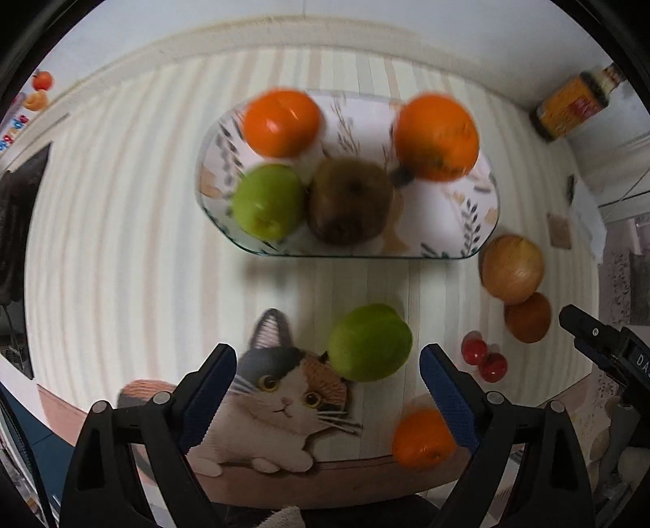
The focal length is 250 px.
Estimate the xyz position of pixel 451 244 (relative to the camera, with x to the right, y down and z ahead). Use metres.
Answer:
(0.109, -0.028, 0.197)

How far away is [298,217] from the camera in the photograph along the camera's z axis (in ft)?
0.513

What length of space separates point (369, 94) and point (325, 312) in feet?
0.784

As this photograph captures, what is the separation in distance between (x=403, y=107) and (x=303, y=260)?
154 millimetres

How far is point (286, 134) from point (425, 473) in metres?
0.359

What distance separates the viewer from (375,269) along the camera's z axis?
20.8cm

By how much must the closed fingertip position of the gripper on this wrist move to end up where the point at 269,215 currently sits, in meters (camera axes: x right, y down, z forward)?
(-0.034, -0.071, 0.015)

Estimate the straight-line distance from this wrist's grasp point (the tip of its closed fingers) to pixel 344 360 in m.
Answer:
0.037

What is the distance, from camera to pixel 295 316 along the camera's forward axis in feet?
0.653

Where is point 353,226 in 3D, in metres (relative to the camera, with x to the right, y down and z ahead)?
(0.016, -0.030, 0.148)

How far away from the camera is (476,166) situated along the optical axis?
0.677 feet

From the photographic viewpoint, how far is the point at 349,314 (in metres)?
0.173

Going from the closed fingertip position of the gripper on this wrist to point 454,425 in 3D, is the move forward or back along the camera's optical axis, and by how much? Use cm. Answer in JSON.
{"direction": "back", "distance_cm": 5.9}

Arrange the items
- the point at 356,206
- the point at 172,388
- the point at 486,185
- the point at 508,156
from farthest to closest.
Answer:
the point at 508,156 → the point at 486,185 → the point at 172,388 → the point at 356,206

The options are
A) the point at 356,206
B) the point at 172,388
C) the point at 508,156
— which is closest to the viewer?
the point at 356,206

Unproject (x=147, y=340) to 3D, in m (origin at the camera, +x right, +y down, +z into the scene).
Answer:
(-0.167, 0.061, 0.183)

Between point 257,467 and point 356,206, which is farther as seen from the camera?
point 257,467

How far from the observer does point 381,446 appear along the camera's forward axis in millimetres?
198

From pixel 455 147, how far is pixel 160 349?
0.297 m

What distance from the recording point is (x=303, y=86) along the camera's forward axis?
21.5 cm

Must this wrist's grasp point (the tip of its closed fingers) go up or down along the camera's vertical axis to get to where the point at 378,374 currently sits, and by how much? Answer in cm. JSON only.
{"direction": "down", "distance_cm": 3.2}

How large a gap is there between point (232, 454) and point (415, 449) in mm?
169

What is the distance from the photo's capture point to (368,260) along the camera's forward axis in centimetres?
20.8

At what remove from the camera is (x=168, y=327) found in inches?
7.35

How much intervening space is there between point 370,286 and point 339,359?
0.072m

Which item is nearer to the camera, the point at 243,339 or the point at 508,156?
the point at 243,339

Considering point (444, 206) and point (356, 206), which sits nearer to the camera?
point (356, 206)
